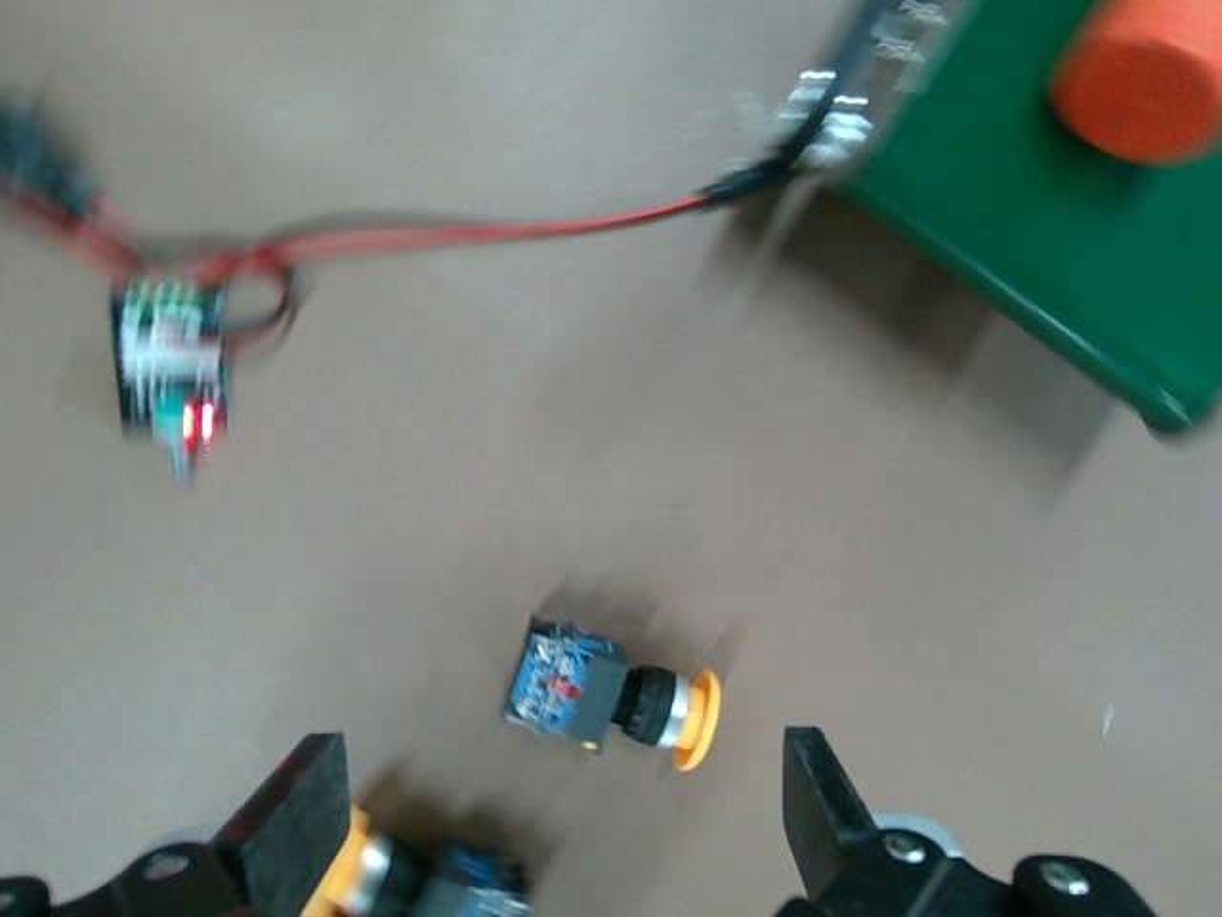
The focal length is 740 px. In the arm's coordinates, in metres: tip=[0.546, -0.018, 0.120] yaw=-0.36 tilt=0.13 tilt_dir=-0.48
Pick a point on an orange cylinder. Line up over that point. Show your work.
Orange cylinder: pixel (1138, 71)
Where the gripper would land: (550, 590)
Offset right in the image ≈ 0.172 m
Offset up in the image ≈ 0.168 m
Image right, in the arm's axes = (cos(yaw), sin(yaw)) = (cos(-0.36), sin(-0.36)) = (0.936, -0.352)
Image up, in the arm's axes = (-sin(yaw), cos(yaw)) = (0.352, 0.936)
Move = offset right × image right + offset up × image up = 0.172 × (0.936, -0.352) + 0.168 × (0.352, 0.936) = (0.220, 0.097) m
Goal = tip + move = (0.546, -0.018) + (0.220, 0.097) = (0.766, 0.079) m
Length of the move = √(0.220² + 0.097²) = 0.240 m
Lined up already (within 0.02 m)? 0.240 ≥ 0.02, so no
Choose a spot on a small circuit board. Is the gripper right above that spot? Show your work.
Small circuit board: pixel (172, 367)
Where the gripper would land: (550, 590)
Offset right in the image ≈ -0.131 m
Offset up in the image ≈ 0.090 m
Image right, in the arm's axes = (cos(yaw), sin(yaw)) = (cos(-0.36), sin(-0.36)) = (0.936, -0.352)
Image up, in the arm's axes = (-sin(yaw), cos(yaw)) = (0.352, 0.936)
Move = offset right × image right + offset up × image up = -0.131 × (0.936, -0.352) + 0.090 × (0.352, 0.936) = (-0.091, 0.130) m
Goal = tip + move = (0.546, -0.018) + (-0.091, 0.130) = (0.455, 0.112) m
Length of the move = √((-0.091)² + 0.130²) = 0.159 m
Lined up (within 0.02 m)? 0.159 ≥ 0.02, so no
